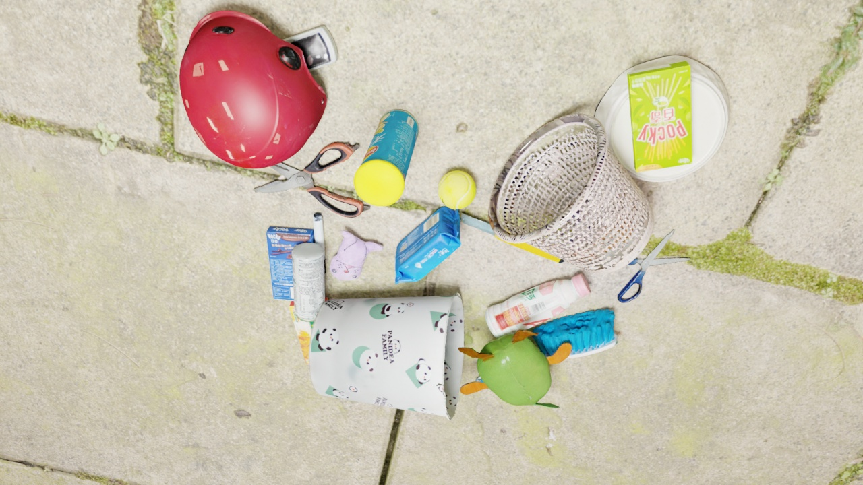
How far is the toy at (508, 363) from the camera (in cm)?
115.9
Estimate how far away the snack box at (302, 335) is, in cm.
126.6
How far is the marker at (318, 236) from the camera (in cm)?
115.7
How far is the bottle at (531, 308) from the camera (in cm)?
115.6
